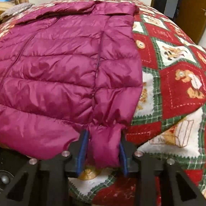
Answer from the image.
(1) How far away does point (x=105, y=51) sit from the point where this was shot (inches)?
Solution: The depth is 5.8in.
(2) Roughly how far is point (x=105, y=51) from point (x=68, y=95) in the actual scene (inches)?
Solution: Around 3.2in, point to point.
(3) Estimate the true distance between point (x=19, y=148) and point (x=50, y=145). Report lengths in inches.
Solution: About 2.1in.
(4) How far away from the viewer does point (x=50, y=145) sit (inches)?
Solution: Roughly 4.1in.
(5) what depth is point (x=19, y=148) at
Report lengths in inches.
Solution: Its depth is about 4.1in.
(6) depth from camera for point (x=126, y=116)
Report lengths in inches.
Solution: Roughly 4.4in from the viewpoint.
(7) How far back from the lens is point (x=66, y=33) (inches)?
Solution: It's about 7.1in away.
